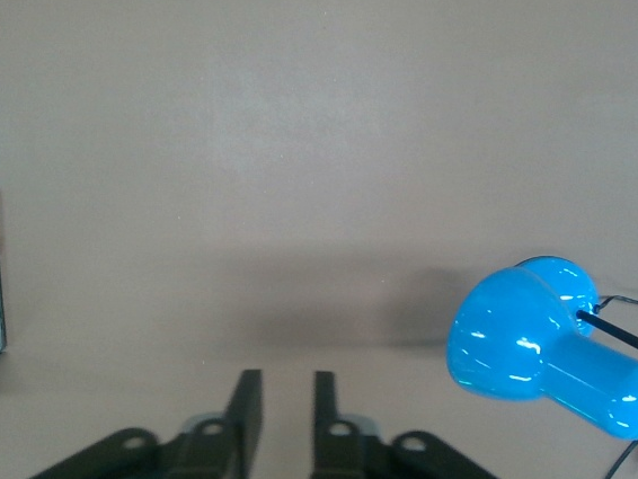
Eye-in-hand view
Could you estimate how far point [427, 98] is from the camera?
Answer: 52.5 centimetres or so.
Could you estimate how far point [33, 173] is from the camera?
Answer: 52.7 centimetres or so.
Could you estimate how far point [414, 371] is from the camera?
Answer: 57.4 centimetres or so.
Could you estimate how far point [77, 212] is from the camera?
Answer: 53.5 centimetres or so.
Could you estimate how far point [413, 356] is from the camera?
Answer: 57.1 centimetres or so.
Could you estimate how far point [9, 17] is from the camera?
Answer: 50.1 centimetres or so.
